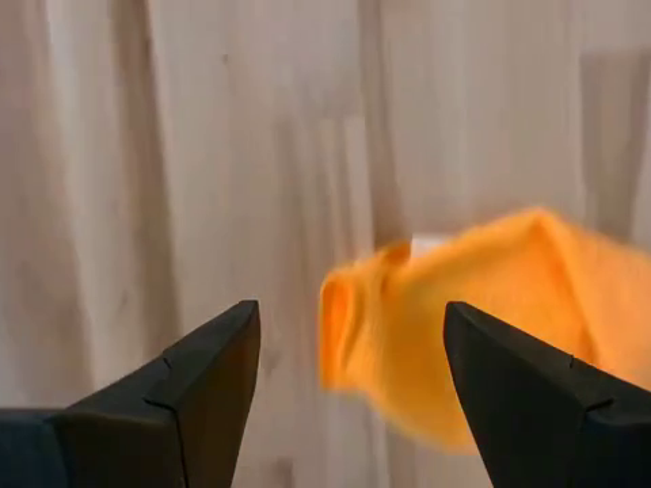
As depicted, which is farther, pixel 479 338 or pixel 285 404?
pixel 285 404

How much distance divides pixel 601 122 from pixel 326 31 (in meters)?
0.129

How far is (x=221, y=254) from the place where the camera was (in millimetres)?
198

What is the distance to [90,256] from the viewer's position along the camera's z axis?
7.73 inches

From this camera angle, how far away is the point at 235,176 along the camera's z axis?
19.5 cm

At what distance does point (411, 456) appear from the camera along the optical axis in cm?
21.1

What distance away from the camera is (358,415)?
0.208m

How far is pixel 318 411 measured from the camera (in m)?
0.207

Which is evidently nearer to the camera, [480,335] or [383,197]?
[480,335]

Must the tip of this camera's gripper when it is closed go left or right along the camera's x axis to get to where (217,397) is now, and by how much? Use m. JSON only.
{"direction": "left", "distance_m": 0.026}

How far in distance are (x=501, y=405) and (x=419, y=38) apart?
0.163m

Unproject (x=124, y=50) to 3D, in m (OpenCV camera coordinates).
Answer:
(-0.087, -0.084, 0.188)

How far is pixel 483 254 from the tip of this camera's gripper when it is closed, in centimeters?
9.2

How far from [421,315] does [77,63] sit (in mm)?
182

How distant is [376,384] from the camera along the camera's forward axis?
6.98 inches

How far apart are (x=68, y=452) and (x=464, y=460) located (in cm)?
21.6

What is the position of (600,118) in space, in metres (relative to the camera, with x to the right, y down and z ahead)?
(0.122, -0.056, 0.197)

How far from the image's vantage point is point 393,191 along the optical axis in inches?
7.78

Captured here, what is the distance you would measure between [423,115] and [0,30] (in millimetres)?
187

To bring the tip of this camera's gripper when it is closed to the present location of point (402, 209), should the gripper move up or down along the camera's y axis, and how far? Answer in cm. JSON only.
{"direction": "up", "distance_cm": 3.6}

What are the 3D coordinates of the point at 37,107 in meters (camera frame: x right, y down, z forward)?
(-0.126, -0.060, 0.189)

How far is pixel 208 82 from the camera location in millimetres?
190

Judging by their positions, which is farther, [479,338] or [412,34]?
[412,34]

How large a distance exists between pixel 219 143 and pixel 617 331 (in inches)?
7.21

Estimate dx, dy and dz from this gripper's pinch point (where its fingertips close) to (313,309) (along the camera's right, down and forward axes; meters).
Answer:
(-0.013, 0.010, 0.093)
